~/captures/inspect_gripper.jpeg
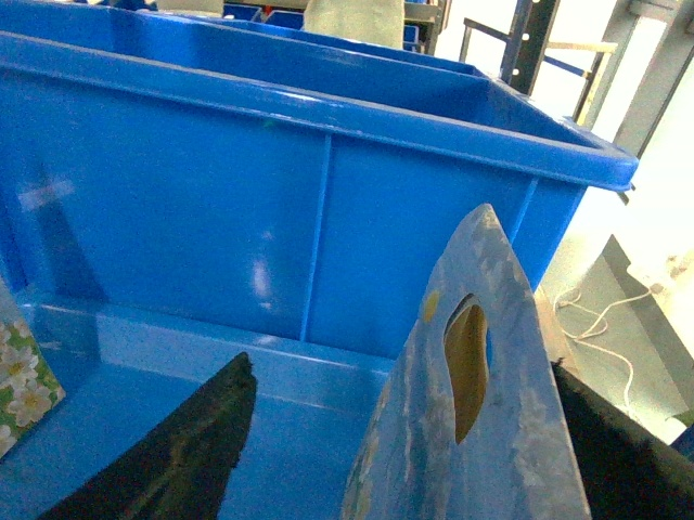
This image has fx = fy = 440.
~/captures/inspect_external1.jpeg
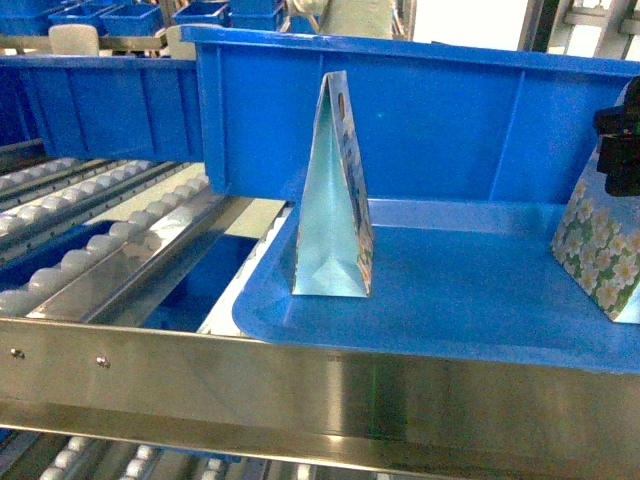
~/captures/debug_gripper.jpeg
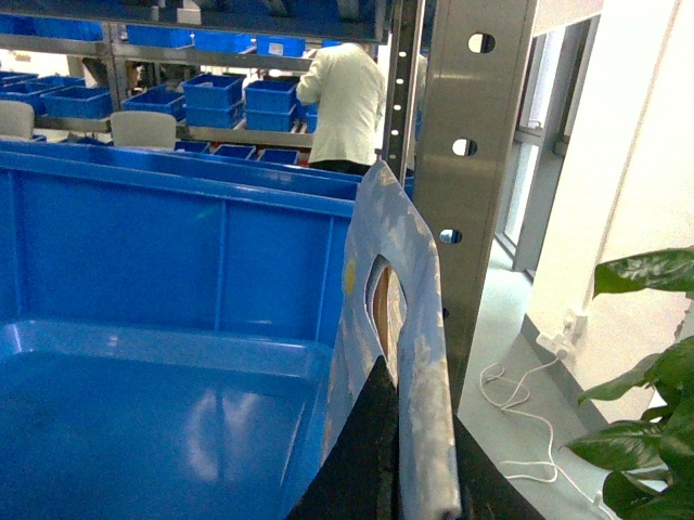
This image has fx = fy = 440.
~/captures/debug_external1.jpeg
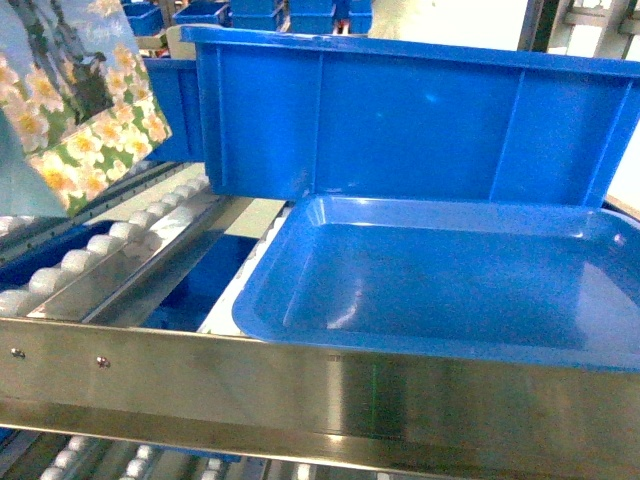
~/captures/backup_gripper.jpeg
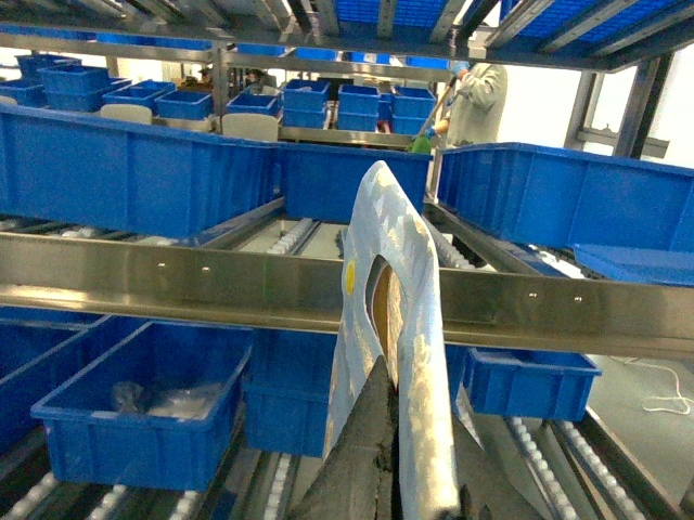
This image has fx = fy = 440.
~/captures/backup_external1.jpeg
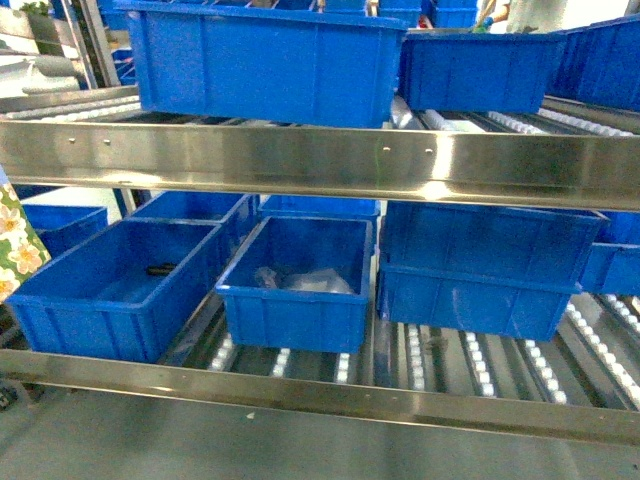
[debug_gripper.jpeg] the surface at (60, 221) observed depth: 39.4 cm
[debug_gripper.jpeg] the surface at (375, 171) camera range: 14.6 cm
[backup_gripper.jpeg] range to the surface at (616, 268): 62.3 cm
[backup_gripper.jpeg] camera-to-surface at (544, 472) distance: 102.9 cm
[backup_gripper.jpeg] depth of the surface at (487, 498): 6.1 cm
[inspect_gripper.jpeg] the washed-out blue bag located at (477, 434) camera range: 8.7 cm
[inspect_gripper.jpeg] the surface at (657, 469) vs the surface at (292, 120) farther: The surface at (292, 120)
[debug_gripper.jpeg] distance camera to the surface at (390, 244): 11.2 cm
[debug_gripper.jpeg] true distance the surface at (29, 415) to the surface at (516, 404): 167.6 cm
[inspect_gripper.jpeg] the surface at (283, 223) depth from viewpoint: 22.5 cm
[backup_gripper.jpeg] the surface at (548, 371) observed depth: 111.8 cm
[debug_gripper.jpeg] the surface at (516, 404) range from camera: 169.7 cm
